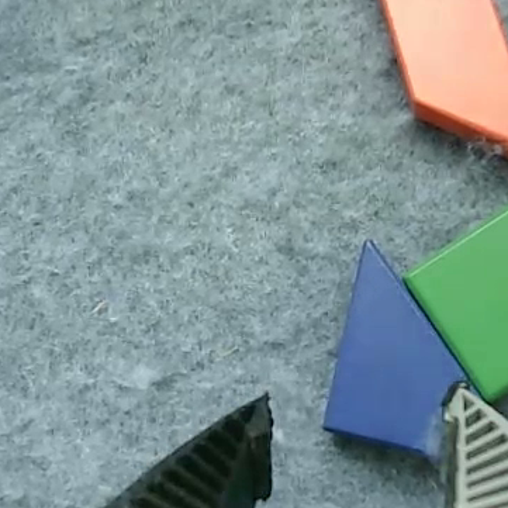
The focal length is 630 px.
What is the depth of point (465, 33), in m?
0.15
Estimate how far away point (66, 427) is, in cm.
17.2
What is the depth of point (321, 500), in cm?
15.4
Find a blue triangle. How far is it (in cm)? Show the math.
Location: (384, 367)
Edges: (342, 337), (457, 363)
Span in the image = sqrt((457 - 342)^2 + (363 - 337)^2) = 118 px
Real span: about 2.7 cm
Depth = focal length * real span / span in the image = 630 * 2.7 / 118 = 14.4 cm
